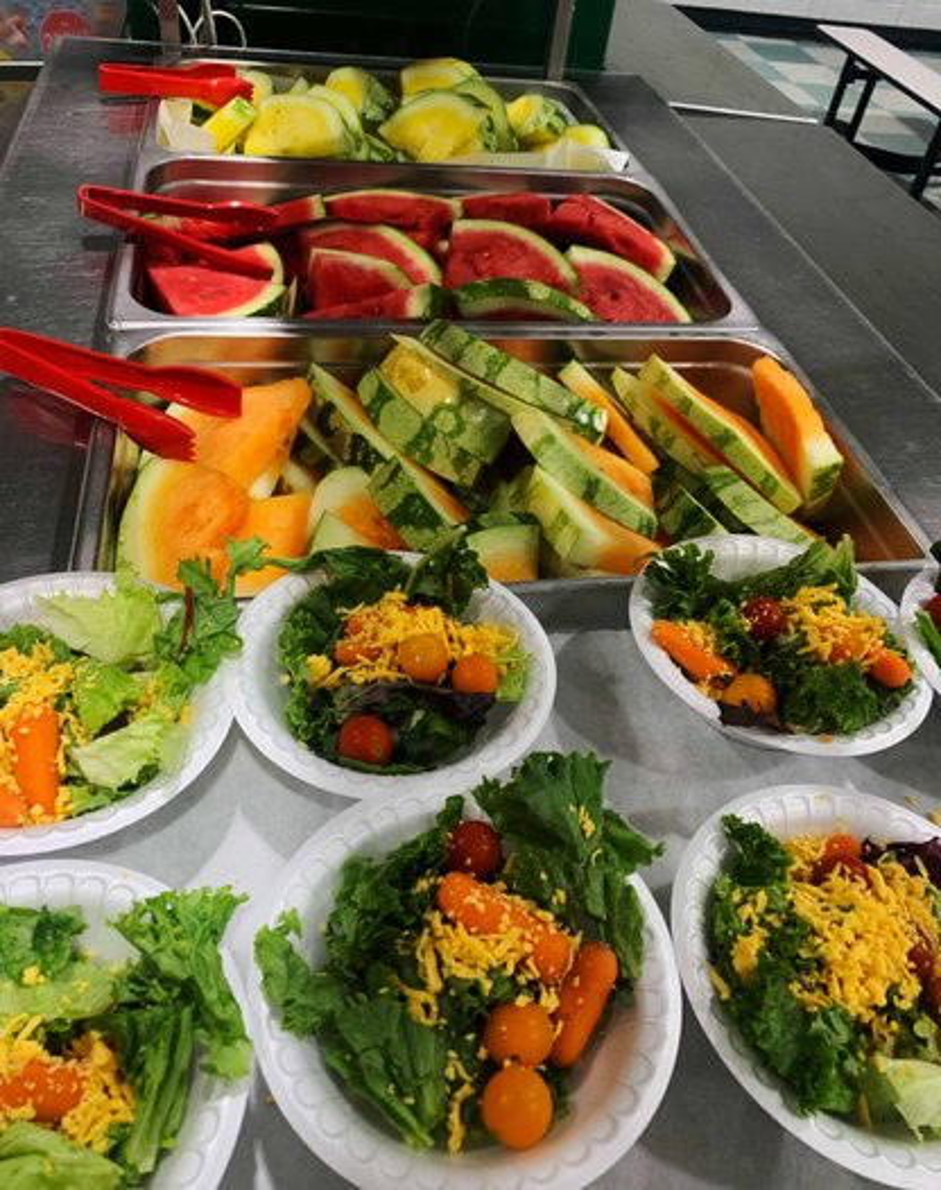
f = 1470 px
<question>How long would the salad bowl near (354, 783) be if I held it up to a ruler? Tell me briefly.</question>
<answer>I'd guess 6.1 inches.</answer>
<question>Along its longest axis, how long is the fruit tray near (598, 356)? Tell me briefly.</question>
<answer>19.4 inches end to end.</answer>
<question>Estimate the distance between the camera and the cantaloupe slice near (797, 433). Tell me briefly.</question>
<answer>Close to 36.4 inches.</answer>
